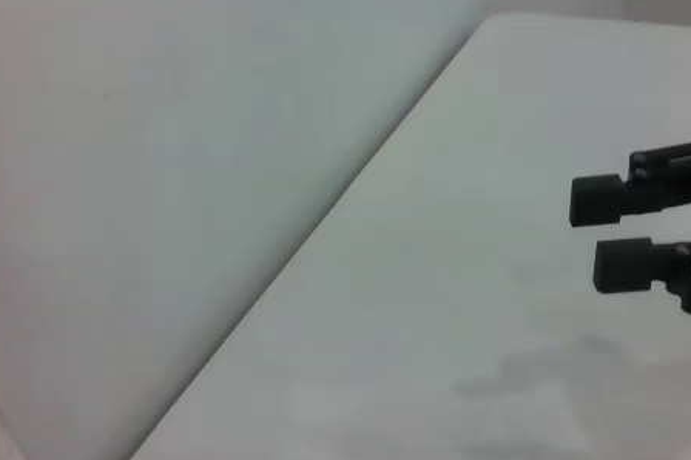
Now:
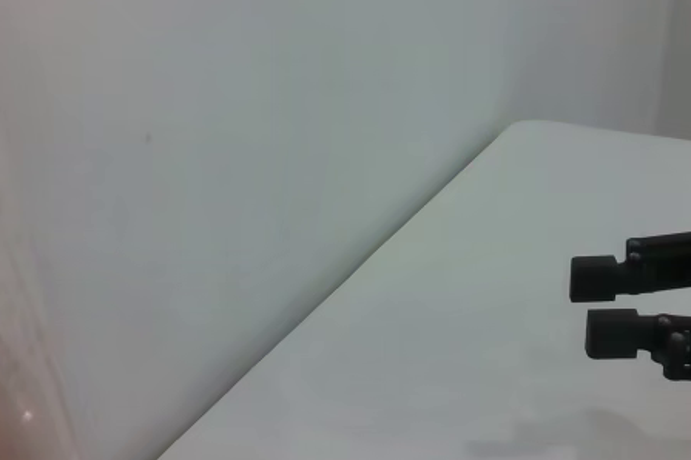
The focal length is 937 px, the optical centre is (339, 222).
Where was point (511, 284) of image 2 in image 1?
[495, 196]
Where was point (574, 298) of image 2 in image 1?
[575, 223]
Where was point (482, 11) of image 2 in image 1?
out of view
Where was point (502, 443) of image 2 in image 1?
[500, 374]
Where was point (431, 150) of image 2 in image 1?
[400, 53]
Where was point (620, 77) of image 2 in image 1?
out of view
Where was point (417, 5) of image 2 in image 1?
out of view
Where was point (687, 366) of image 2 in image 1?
out of view
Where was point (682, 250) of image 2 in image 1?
out of view
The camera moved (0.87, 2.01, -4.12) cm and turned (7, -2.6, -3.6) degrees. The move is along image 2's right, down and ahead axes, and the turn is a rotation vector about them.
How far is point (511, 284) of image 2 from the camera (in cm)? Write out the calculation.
In image 1: (495, 196)
Lens distortion: small
With the camera's turn undone = (495, 196) rotated by (-7, 2.6, 3.6) degrees = (538, 322)
Shift in y = 322 - 284 = 38 px
Pixels from centre = 322 - 222 = 100 px
Depth = (focal length * move down - pixels from centre * move ahead) / shift = (937 * 2.01 - 100 * (-4.12)) / 38 = (1883.37 - (-412)) / 38 = 2295.37 / 38 = 60.4 cm
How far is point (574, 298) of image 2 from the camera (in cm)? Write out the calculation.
In image 1: (575, 223)
Lens distortion: small
With the camera's turn undone = (575, 223) rotated by (-7, 2.6, 3.6) degrees = (619, 355)
Shift in y = 355 - 298 = 57 px
Pixels from centre = 355 - 222 = 133 px
Depth = (focal length * move down - pixels from centre * move ahead) / shift = (937 * 2.01 - 133 * (-4.12)) / 57 = (1883.37 - (-547.96)) / 57 = 2431.33 / 57 = 42.7 cm
